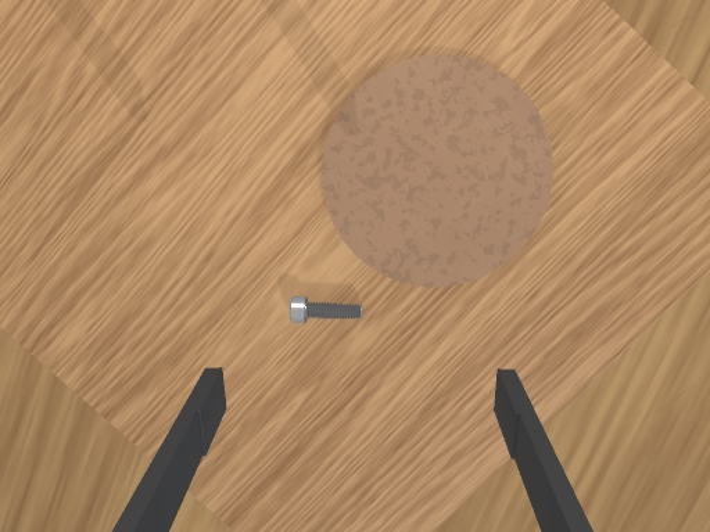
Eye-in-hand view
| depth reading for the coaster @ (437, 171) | 241 mm |
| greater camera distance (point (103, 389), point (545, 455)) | point (103, 389) |
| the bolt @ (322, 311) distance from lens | 248 mm |
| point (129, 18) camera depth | 246 mm |
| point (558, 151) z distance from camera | 240 mm |
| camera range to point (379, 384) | 260 mm |
